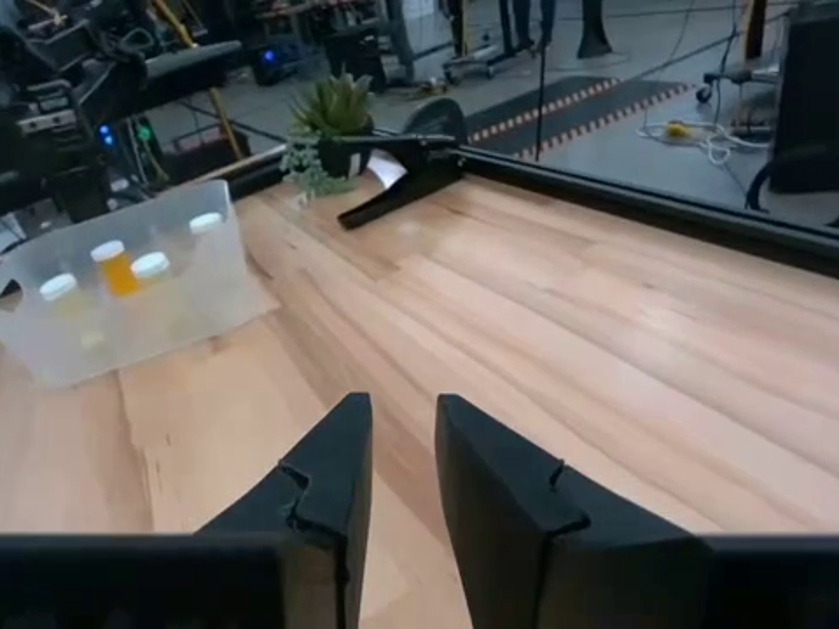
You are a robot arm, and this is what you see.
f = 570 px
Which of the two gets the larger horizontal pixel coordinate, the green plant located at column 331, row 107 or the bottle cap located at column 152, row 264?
the green plant
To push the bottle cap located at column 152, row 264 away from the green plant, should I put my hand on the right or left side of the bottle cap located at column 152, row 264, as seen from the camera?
right
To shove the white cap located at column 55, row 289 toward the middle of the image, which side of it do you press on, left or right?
left
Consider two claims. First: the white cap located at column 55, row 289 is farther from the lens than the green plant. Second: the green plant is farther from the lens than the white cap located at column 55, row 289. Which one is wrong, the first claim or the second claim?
the first claim
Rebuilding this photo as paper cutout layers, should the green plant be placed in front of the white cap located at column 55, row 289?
no
